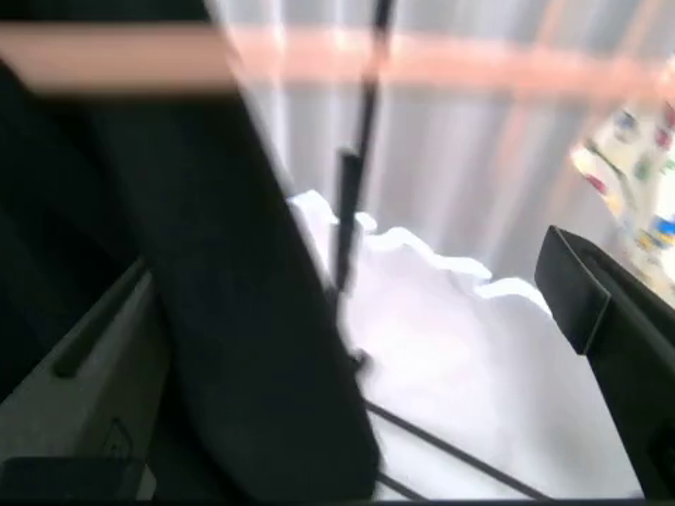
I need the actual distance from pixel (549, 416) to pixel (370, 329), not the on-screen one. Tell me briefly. The real-world distance between pixel (549, 416) and pixel (370, 329) is approximately 19.9 inches.
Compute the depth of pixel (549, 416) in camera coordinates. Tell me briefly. Pixel (549, 416) appears at a camera distance of 45.3 inches.
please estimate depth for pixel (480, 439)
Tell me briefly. The depth of pixel (480, 439) is 43.6 inches.
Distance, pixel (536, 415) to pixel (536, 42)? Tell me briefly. The distance separating pixel (536, 415) and pixel (536, 42) is roughly 34.4 inches.
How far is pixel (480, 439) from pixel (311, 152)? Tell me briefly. distance from pixel (480, 439) to pixel (311, 152) is roughly 37.2 inches
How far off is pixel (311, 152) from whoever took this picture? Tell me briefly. Pixel (311, 152) is at a depth of 57.2 inches.
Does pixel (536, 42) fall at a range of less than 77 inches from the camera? Yes
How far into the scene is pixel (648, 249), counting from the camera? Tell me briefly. Relative to the camera, pixel (648, 249) sits at a depth of 20.7 inches.
